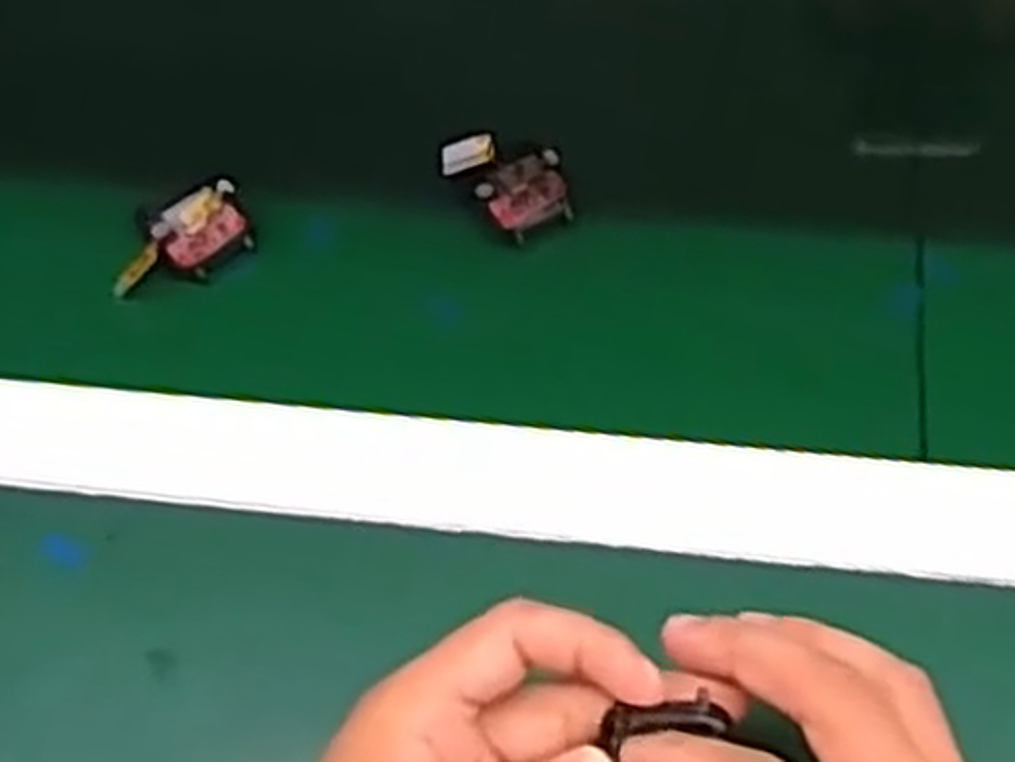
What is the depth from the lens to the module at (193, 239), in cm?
55.0
